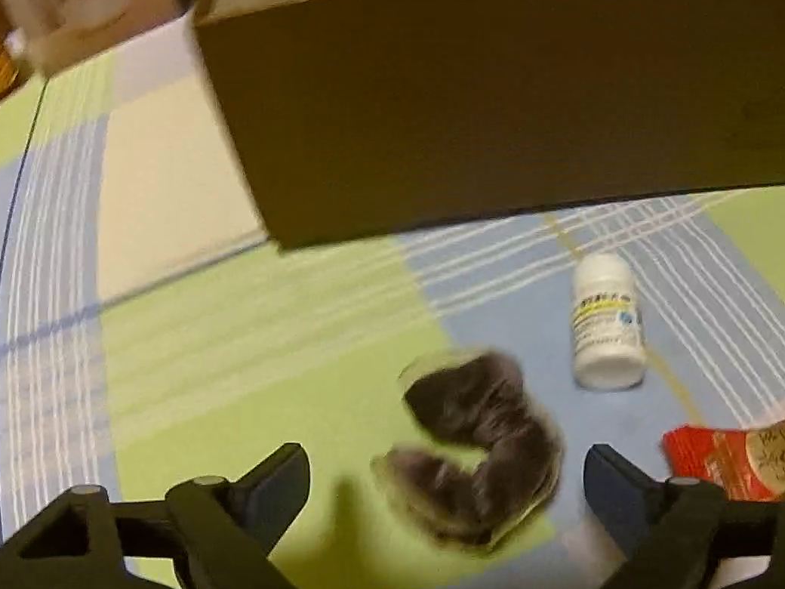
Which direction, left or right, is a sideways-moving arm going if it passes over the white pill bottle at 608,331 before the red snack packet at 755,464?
right
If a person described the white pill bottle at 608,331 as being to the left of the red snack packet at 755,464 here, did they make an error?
no
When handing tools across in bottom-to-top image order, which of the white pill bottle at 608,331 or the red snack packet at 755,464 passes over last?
the white pill bottle
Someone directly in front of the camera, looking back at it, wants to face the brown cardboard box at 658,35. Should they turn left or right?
left
